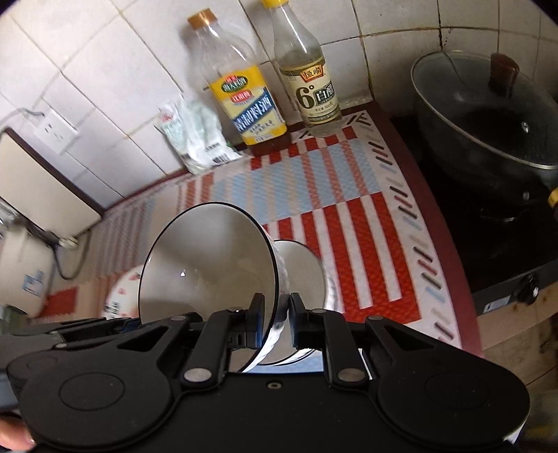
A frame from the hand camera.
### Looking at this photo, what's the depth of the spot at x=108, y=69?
28.6 cm

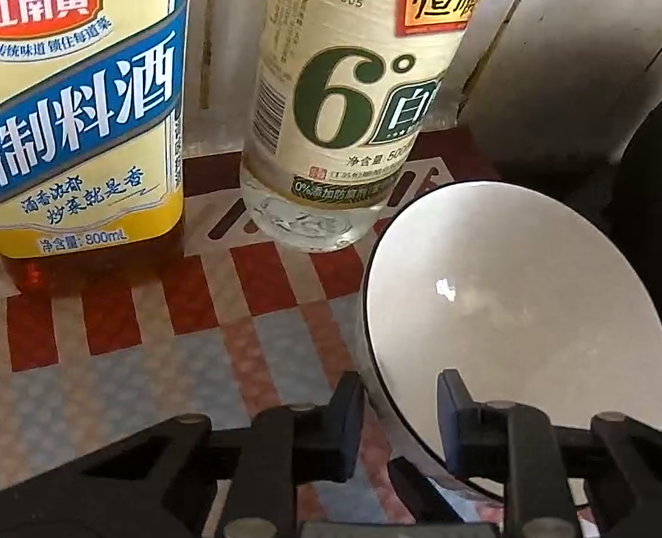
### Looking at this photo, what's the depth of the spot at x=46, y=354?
17.0 cm

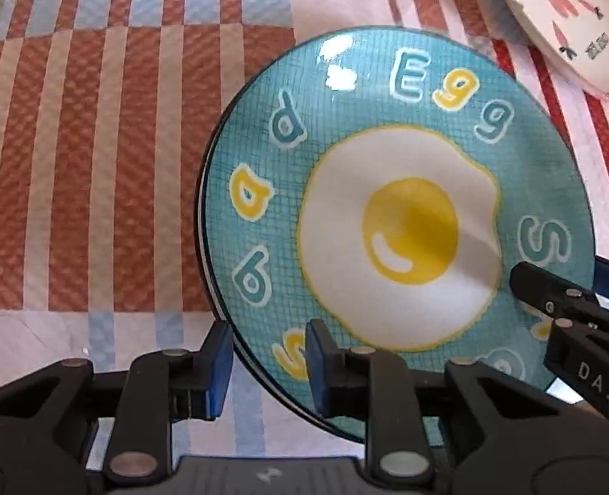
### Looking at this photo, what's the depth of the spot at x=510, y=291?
22.4 cm

